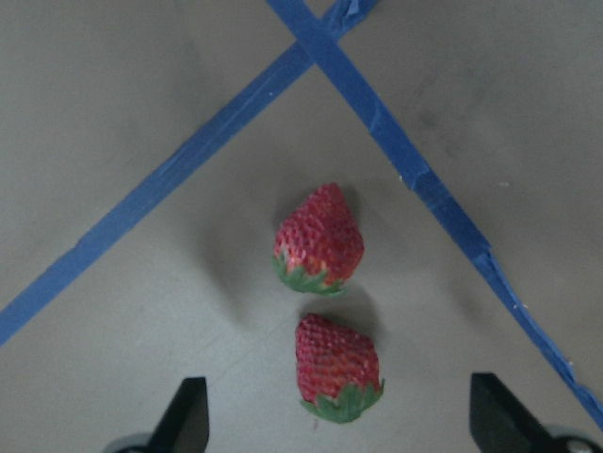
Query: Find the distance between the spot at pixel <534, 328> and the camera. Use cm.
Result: 18 cm, roughly.
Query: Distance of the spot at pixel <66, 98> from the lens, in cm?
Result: The camera is 16 cm from the spot at pixel <66, 98>.
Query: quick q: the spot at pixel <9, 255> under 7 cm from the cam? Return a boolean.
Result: false
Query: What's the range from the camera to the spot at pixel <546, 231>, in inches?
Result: The spot at pixel <546, 231> sits about 7 in away.
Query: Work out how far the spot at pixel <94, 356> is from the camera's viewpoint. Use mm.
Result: Depth: 176 mm.
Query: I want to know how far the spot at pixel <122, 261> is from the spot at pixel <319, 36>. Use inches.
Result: Roughly 4 in.
